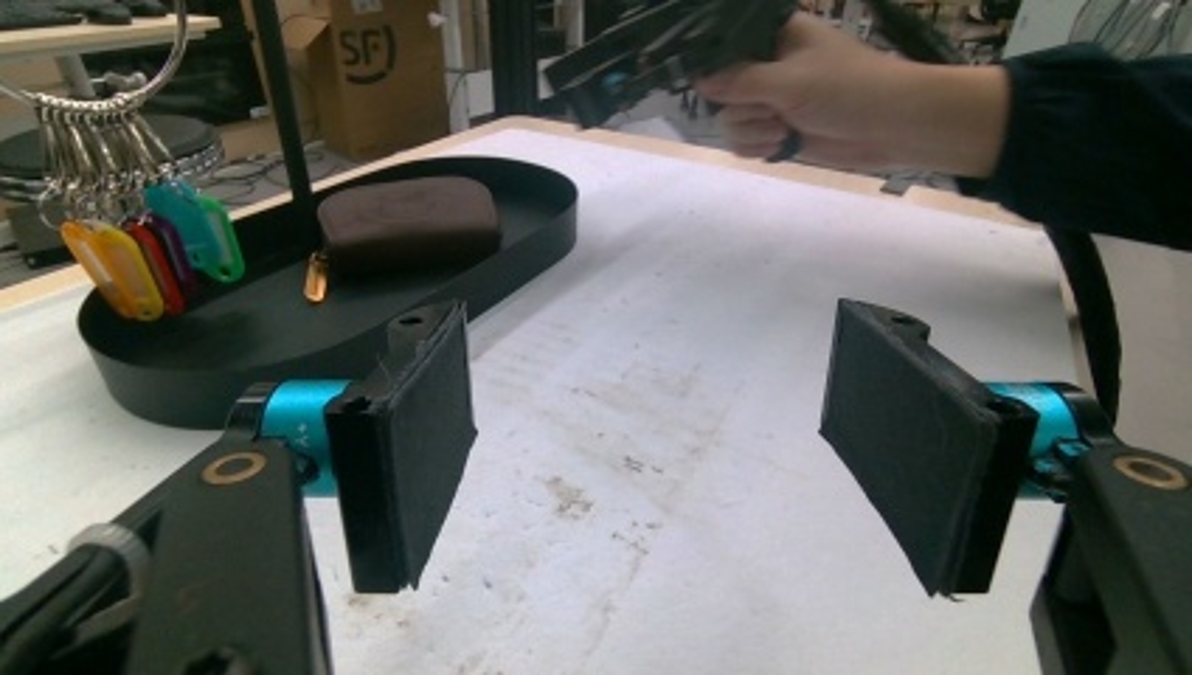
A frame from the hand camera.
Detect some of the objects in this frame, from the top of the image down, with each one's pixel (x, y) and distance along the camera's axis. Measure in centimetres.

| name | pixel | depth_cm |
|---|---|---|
| cardboard box | [375, 68] | 228.5 |
| dark brown case | [417, 223] | 36.0 |
| colored plastic key tag | [203, 226] | 29.8 |
| colored plastic key tag | [113, 260] | 26.9 |
| black oval tray | [265, 319] | 31.9 |

